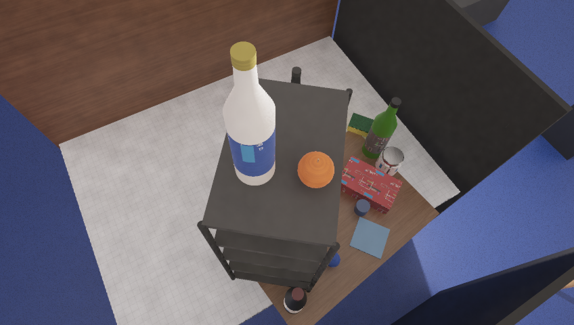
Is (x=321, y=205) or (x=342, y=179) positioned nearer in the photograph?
(x=321, y=205)

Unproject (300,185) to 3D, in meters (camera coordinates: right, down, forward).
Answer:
(0.026, 0.044, 0.663)

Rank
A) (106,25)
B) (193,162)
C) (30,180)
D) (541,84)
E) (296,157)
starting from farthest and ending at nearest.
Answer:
(30,180), (193,162), (106,25), (541,84), (296,157)

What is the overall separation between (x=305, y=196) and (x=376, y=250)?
23.99 inches

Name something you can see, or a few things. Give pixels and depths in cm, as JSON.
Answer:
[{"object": "bottle", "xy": [250, 119], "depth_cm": 48.2}, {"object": "cylinder", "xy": [361, 207], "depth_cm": 118.7}]

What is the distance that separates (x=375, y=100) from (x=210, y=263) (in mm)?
894

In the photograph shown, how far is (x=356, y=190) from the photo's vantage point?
120.1cm

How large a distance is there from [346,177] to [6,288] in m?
1.705

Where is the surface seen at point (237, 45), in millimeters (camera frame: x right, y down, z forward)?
(-58, -136, 413)

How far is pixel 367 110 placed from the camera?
4.677ft

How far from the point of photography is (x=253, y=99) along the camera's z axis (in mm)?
464

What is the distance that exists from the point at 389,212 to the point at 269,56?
0.811 meters

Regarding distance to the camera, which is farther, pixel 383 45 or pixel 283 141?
pixel 383 45

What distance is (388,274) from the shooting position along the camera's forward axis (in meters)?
1.782

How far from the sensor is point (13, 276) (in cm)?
171.9

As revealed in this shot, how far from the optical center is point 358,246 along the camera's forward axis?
1.162m

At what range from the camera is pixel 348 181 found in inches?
47.89

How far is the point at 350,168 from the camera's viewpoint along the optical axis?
1.239 meters
